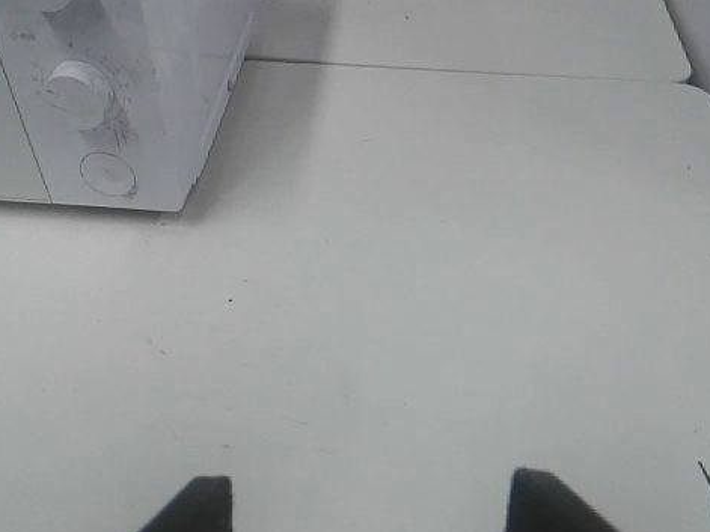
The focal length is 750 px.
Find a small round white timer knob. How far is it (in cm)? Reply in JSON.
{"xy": [82, 89], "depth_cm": 43.9}
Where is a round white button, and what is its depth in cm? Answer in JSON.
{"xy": [107, 172], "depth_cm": 50.3}
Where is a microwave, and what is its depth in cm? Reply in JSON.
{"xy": [24, 100], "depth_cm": 46.6}
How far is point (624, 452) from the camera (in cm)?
42.7
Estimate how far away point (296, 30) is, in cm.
73.7
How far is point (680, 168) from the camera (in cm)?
60.4
